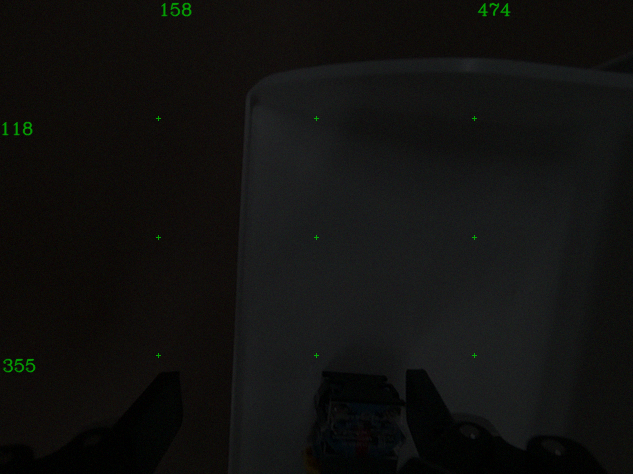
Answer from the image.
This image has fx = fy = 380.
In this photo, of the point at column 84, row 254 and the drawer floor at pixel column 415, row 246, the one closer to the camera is the drawer floor at pixel column 415, row 246.
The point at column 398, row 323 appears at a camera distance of 18.7 centimetres.
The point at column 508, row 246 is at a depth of 18.8 centimetres.
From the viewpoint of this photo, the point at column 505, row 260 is 18.9 centimetres away.
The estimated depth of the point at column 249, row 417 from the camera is 18.4 centimetres.
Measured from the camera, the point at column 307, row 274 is 17.9 centimetres away.
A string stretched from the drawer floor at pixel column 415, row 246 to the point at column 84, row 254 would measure 20.3 centimetres.
